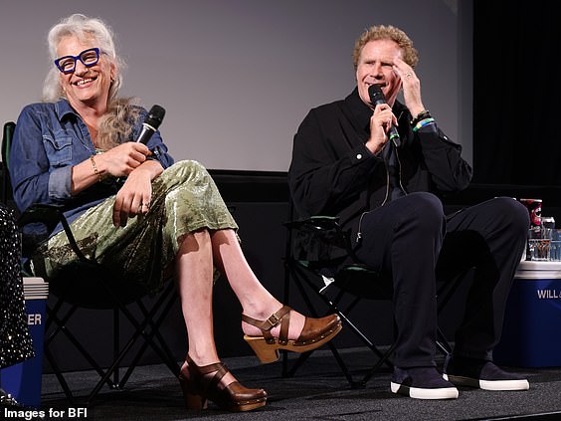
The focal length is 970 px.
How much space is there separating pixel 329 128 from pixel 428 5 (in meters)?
1.92

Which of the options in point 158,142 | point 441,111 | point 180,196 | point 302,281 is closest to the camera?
point 180,196

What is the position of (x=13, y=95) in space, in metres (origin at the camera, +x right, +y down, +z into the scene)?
(-1.03, -0.45, 3.74)

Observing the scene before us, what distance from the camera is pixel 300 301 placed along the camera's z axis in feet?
13.7

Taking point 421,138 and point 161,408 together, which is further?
point 421,138

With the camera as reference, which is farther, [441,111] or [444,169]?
[441,111]

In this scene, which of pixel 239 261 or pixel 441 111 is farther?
pixel 441 111

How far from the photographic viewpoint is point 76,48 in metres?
2.90

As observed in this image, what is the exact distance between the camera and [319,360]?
390cm

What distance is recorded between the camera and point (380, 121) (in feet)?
10.00

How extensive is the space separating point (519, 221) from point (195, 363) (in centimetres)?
112

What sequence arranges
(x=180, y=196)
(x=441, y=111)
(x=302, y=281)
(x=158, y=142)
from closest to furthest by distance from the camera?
(x=180, y=196)
(x=158, y=142)
(x=302, y=281)
(x=441, y=111)

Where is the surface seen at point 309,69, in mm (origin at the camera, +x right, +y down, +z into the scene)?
(137, -660, 4537)

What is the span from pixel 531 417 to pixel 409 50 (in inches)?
56.2

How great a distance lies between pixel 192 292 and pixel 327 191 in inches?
26.8

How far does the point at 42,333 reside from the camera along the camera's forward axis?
2541 millimetres

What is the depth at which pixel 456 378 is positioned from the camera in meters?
3.01

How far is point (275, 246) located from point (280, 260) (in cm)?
6

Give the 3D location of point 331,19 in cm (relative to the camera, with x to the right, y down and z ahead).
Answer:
(24, -90, 459)

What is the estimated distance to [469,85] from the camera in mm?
5028

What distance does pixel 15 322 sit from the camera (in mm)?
2215

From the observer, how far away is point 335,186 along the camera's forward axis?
301 centimetres

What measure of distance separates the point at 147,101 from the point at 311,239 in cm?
123
